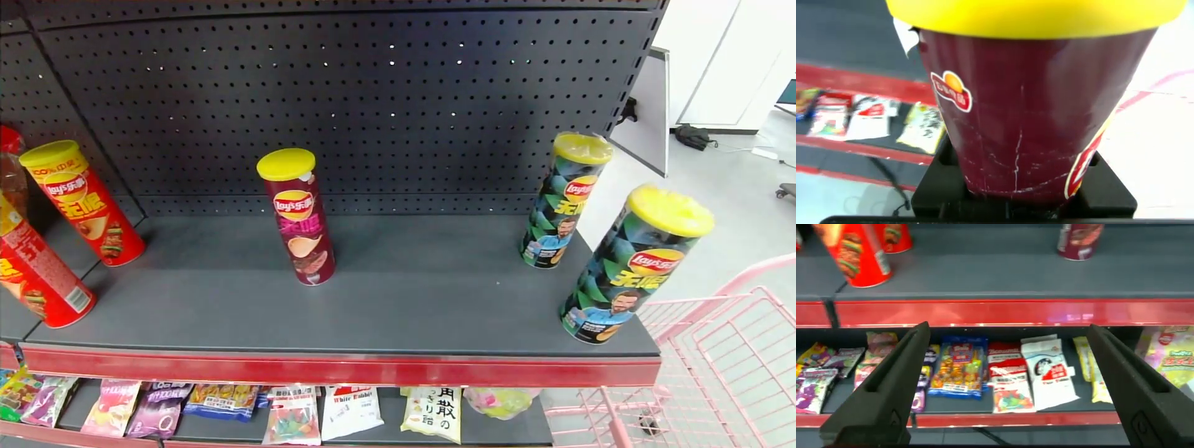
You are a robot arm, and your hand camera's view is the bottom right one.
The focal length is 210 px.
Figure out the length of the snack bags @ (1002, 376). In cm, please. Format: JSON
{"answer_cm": 16.2}
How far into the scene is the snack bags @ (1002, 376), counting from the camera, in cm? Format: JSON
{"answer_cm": 63.6}
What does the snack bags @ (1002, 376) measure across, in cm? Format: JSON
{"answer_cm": 10.6}
